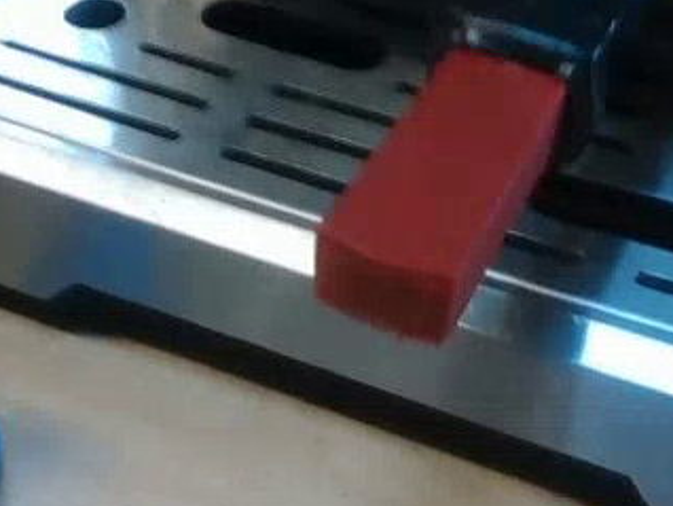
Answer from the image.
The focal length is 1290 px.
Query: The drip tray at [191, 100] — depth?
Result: 36 cm
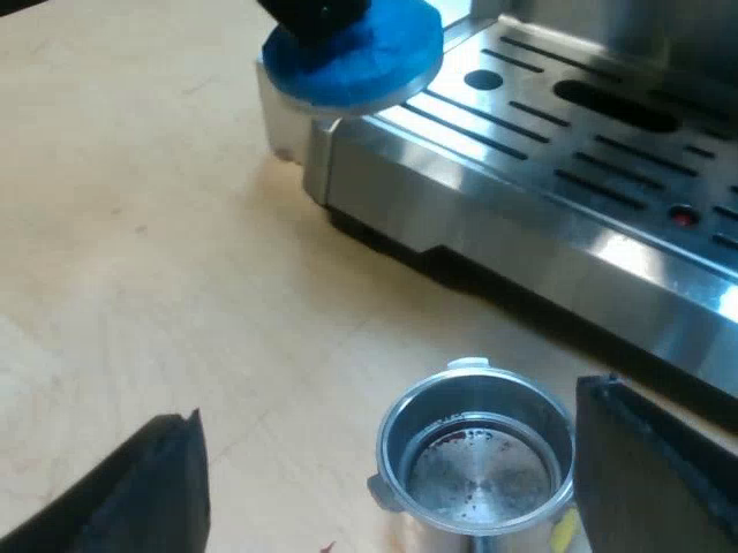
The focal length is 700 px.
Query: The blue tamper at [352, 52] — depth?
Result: 18 cm
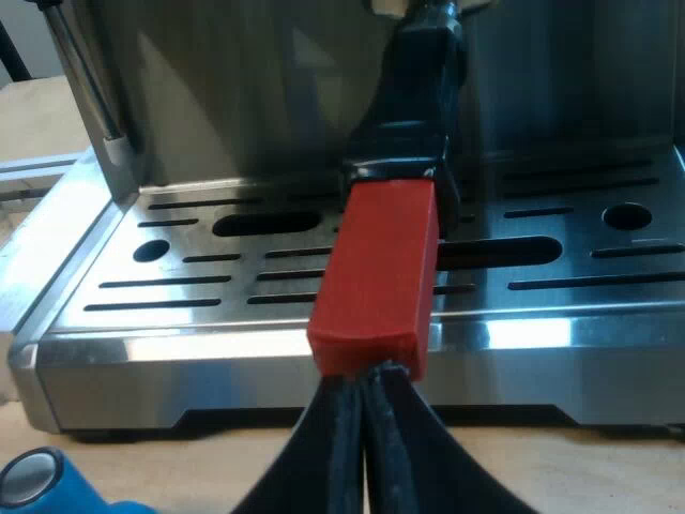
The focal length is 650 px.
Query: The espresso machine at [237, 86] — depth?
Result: 33 cm
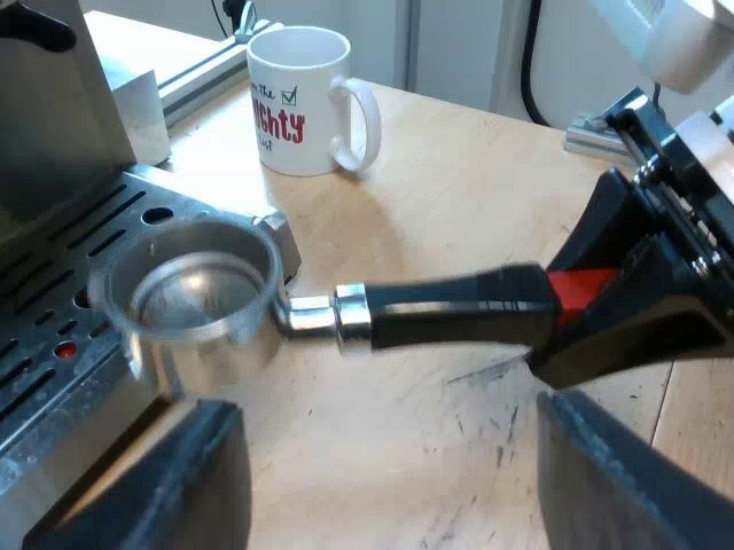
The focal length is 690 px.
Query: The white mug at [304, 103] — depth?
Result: 54 cm
